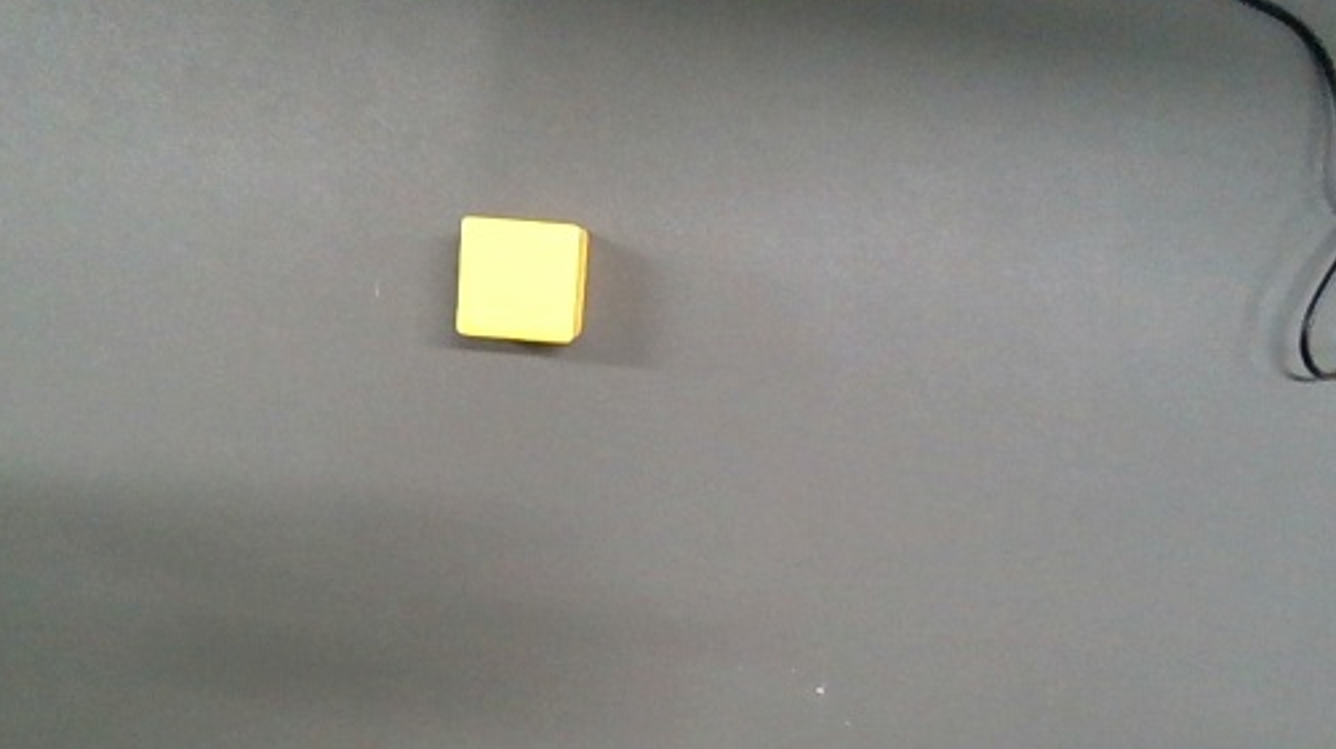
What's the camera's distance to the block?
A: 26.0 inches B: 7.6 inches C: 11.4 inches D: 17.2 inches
D: 17.2 inches
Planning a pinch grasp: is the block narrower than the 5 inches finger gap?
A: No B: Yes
B: Yes
